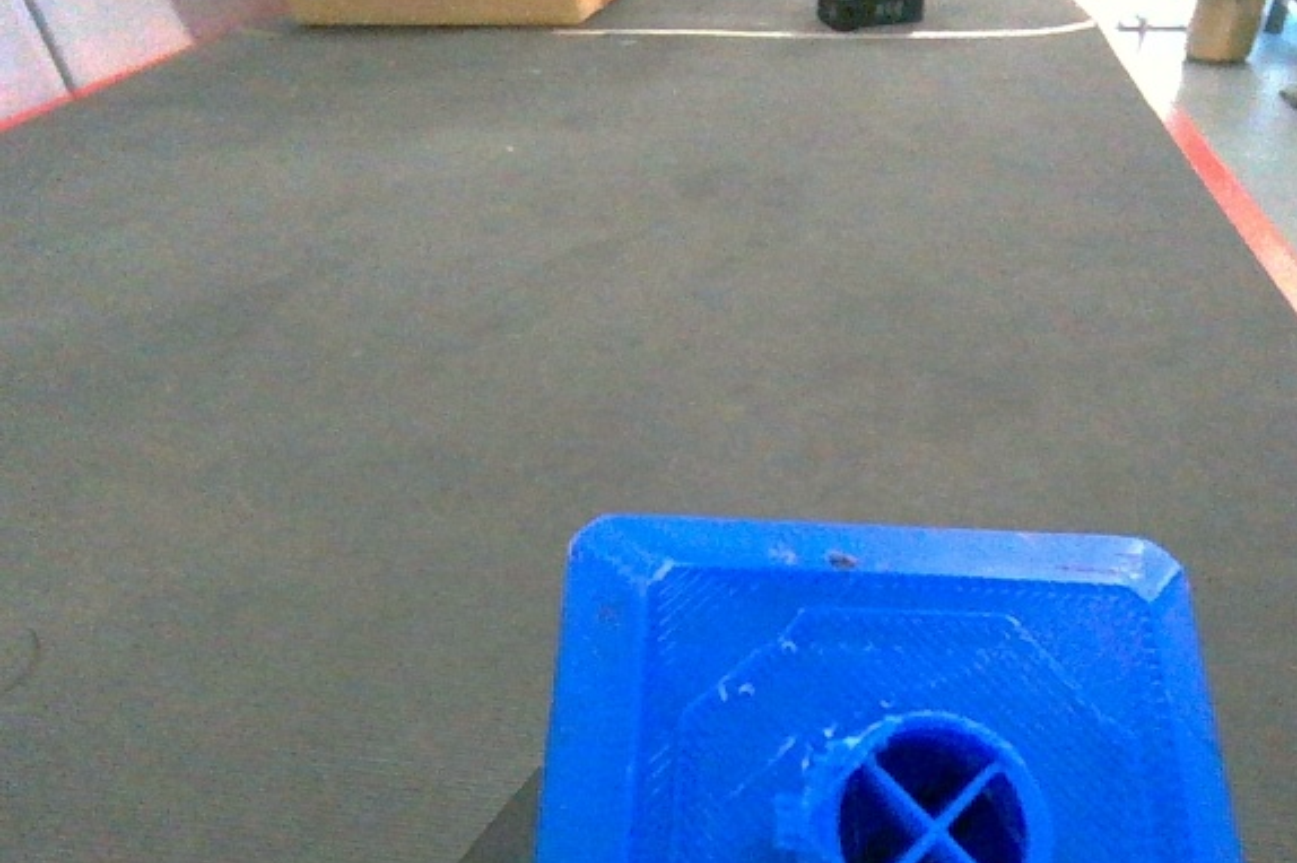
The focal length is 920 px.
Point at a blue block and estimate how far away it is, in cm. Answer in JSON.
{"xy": [886, 796], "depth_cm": 6.2}
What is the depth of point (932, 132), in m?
0.946
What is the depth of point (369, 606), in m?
0.418
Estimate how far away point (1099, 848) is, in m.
0.062
